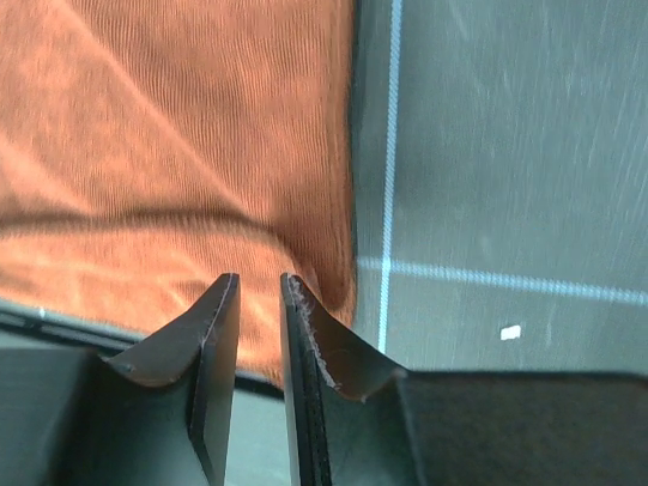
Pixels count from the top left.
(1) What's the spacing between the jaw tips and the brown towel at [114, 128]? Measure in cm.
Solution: 10.7 cm
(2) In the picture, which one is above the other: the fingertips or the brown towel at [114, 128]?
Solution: the brown towel at [114, 128]
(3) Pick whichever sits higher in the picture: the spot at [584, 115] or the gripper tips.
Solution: the spot at [584, 115]
